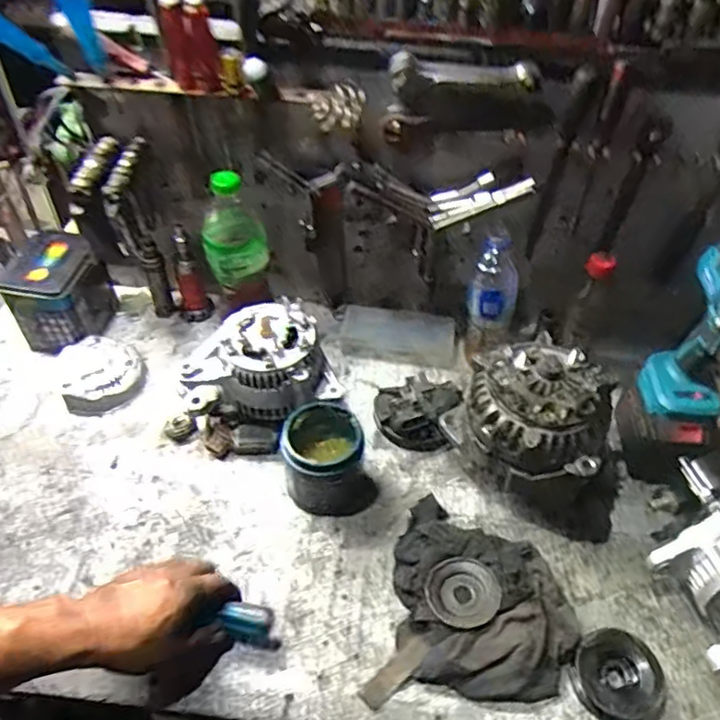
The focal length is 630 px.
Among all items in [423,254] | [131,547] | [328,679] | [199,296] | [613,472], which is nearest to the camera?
[328,679]

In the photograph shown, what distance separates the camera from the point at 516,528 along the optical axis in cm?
73.2

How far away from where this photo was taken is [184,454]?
30.72 inches

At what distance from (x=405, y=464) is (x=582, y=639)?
274 mm

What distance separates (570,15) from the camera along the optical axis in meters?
0.654

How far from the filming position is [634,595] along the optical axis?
2.224 ft

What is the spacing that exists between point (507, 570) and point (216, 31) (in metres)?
0.670

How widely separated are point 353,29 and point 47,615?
661 millimetres

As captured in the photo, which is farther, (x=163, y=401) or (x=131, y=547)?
(x=163, y=401)

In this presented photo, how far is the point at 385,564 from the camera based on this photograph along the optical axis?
2.275 feet

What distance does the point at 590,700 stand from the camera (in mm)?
601

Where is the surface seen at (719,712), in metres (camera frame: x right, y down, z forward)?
(0.348, 0.340, 0.605)

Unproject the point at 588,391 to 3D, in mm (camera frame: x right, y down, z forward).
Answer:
(237, 33, 648)

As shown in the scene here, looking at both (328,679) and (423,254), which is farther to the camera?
(423,254)

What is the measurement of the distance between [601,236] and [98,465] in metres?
0.696

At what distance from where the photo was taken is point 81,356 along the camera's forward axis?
2.815ft

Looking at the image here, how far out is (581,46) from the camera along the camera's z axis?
656mm

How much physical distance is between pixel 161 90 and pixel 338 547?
0.557 m

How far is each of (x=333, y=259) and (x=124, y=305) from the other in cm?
34.3

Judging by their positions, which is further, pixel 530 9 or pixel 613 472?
pixel 613 472

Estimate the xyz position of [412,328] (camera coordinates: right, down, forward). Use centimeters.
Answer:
(7.6, -4.7, 91.7)

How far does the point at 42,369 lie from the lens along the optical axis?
86.1cm

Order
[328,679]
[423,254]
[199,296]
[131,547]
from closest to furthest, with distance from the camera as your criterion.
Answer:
[328,679] → [131,547] → [423,254] → [199,296]
